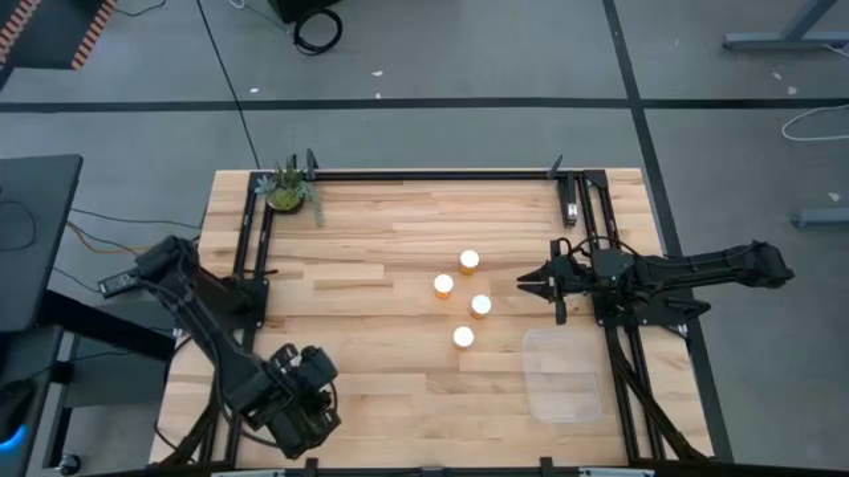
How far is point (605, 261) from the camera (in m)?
0.808
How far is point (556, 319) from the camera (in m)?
0.866
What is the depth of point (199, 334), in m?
0.602
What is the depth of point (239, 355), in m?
0.603
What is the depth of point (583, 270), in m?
0.886
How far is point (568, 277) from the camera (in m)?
0.836
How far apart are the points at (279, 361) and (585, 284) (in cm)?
62.2
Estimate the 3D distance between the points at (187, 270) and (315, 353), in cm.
24.8
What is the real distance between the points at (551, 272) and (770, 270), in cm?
41.4
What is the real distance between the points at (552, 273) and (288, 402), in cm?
59.2
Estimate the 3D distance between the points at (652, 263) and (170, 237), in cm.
88.9
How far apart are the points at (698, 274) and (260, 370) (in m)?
0.818
